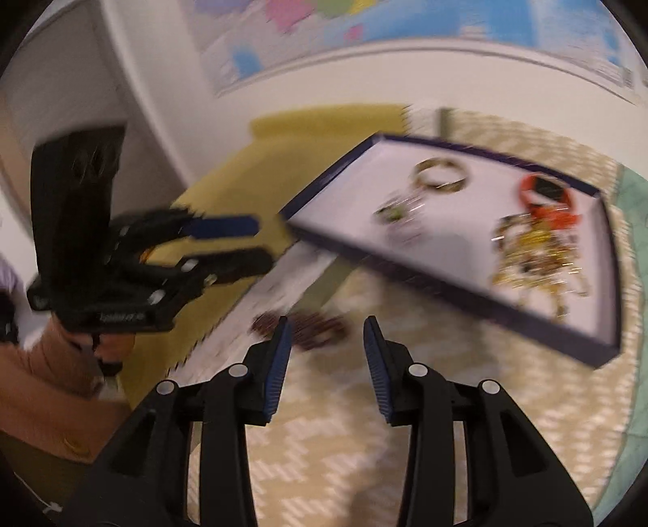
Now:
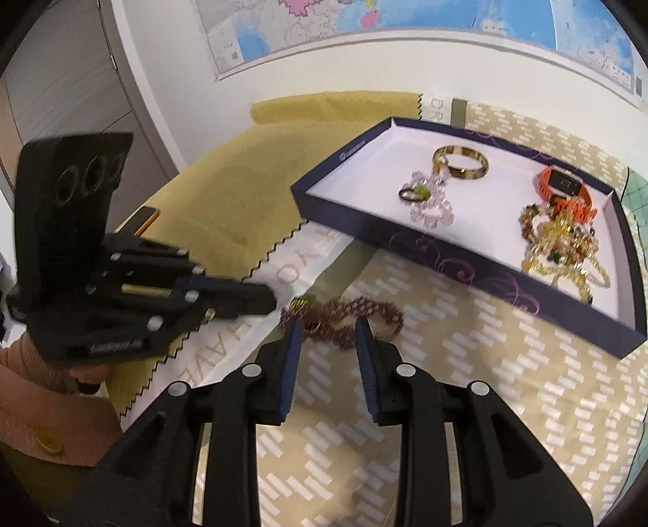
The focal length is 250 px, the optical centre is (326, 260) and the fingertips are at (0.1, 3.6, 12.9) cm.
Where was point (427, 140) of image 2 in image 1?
[410, 153]
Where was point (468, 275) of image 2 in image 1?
[436, 289]
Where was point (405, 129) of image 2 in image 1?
[391, 144]
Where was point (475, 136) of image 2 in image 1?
[457, 147]
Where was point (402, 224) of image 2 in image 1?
[377, 244]
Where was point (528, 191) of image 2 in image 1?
[507, 201]
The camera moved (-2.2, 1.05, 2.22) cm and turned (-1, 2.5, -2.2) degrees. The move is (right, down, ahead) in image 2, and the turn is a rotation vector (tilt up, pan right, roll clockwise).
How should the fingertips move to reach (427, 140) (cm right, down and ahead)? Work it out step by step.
In image 1: (410, 153)
Lens distortion: too large to triangulate
Depth by eye: about 25.6 cm
Right of the camera: about 12.0 cm
Down from the camera: about -14.4 cm
Offset = (right, down, depth) - fingertips = (12.0, -14.4, 25.6) - (0.1, 3.6, 12.9) = (11.9, -18.0, 12.7) cm
Between the fingers? no
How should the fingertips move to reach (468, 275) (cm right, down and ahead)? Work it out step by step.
In image 1: (436, 289)
Lens distortion: too large to triangulate
Depth by eye: about 13.3 cm
Right of the camera: about 8.6 cm
Down from the camera: about 0.9 cm
Offset = (right, down, depth) - fingertips = (8.6, 0.9, 13.3) - (0.1, 3.6, 12.9) = (8.5, -2.7, 0.4) cm
Between the fingers? no
